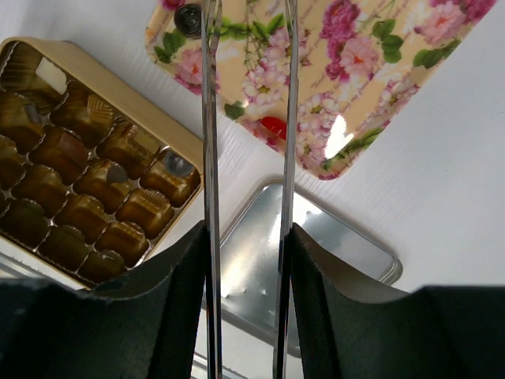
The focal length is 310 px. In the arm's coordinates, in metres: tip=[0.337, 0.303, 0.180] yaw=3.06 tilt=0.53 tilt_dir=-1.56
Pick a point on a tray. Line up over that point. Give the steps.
Tray: pixel (368, 53)
Going straight down, the gripper lands at: (259, 151)
Offset right in the picture ≈ 0.090 m
Offset up in the picture ≈ 0.088 m
Picture right, in the arm's axes = (cos(yaw), sin(yaw)) = (cos(3.06), sin(3.06)) = (-0.997, 0.082)
Picture up, in the arm's axes = (-sin(yaw), cos(yaw)) = (-0.082, -0.997)
Move = offset right × picture right + offset up × picture up = 0.090 × (-0.997, 0.082) + 0.088 × (-0.082, -0.997) = (-0.097, -0.080) m
New position = tip + move = (0.337, 0.303) + (-0.097, -0.080) = (0.240, 0.223) m
Distance to move = √((-0.097)² + (-0.080)²) = 0.126 m
Lined up to begin with (within 0.02 m)? 0.126 ≥ 0.02, so no
